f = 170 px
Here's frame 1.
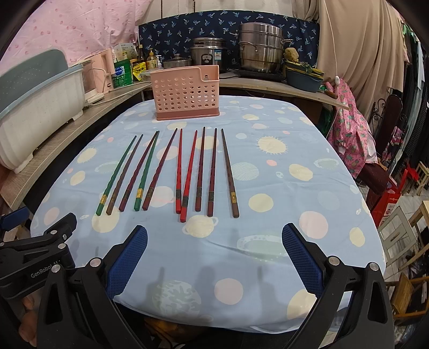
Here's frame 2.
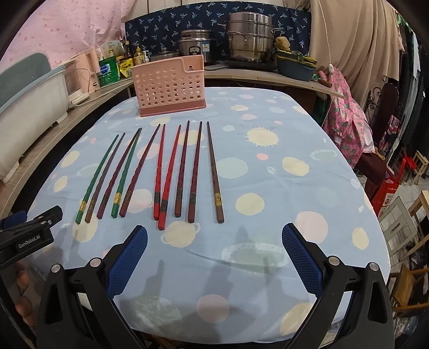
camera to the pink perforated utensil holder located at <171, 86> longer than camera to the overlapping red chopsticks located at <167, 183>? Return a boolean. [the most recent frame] True
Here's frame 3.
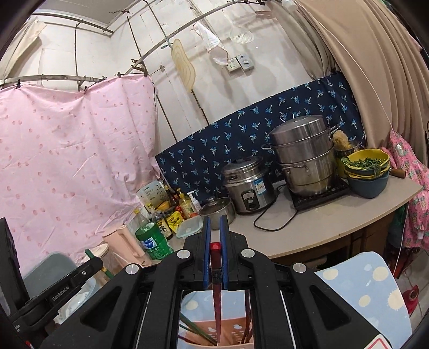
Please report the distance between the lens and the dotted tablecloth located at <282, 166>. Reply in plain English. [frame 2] Around 0.245 m.
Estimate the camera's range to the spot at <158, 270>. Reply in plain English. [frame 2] 0.145 m, roughly.
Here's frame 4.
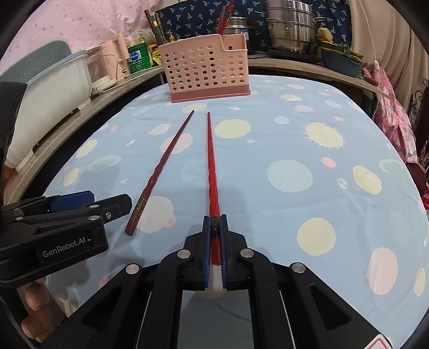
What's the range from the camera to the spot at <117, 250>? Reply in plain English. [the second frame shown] 0.075 m.
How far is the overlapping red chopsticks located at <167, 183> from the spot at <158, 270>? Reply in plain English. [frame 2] Roughly 0.118 m.
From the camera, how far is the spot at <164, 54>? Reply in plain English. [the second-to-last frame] Roughly 1.007 m from the viewpoint.
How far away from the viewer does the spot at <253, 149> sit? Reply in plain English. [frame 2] The camera is 0.276 m from the spot at <253, 149>.
